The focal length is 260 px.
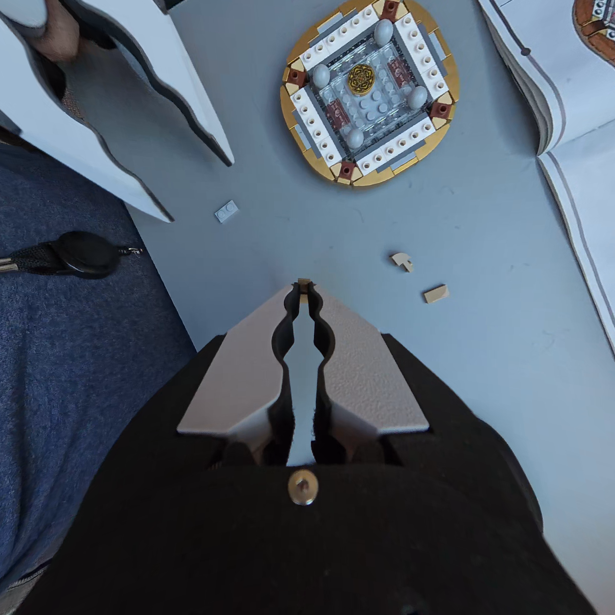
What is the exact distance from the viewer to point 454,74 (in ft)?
0.489

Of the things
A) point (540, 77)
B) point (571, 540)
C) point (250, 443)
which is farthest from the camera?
point (571, 540)

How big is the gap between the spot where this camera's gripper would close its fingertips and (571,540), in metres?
0.279

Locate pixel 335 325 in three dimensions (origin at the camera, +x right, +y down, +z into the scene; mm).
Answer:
(11, 7, 100)

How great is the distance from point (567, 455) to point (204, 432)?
259 millimetres

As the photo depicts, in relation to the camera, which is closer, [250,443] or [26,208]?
[250,443]

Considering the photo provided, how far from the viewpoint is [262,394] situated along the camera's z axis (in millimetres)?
73

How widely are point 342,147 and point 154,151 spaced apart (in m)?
0.135

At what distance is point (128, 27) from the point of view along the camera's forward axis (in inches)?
4.47

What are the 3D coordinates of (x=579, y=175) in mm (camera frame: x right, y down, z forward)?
(172, -84, 163)

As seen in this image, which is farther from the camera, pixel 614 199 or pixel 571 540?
pixel 571 540

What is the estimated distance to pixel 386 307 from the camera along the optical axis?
0.612 ft

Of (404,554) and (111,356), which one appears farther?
(111,356)

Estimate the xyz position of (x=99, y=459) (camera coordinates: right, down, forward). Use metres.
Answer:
(-0.141, 0.103, 0.174)

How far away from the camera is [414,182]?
17.4 centimetres

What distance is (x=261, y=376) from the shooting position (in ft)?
0.259

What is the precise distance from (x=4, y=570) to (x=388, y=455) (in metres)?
0.233

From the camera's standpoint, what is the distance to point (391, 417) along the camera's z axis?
67 millimetres

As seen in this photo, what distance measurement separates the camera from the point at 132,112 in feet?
0.602

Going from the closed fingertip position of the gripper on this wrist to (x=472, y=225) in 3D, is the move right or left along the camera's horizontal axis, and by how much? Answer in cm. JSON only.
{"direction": "right", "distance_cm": 11.3}

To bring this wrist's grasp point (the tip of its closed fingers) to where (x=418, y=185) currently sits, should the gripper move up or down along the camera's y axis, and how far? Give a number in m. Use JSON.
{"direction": "up", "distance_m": 0.069}

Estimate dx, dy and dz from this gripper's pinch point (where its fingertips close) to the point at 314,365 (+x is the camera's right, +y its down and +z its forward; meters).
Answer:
(0.007, 0.058, 0.043)

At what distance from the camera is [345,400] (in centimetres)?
7.1

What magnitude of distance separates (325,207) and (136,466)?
171 mm

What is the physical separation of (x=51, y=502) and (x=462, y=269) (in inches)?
11.90

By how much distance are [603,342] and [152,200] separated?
0.302 meters

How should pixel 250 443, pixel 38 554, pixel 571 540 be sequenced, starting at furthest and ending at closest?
1. pixel 571 540
2. pixel 38 554
3. pixel 250 443
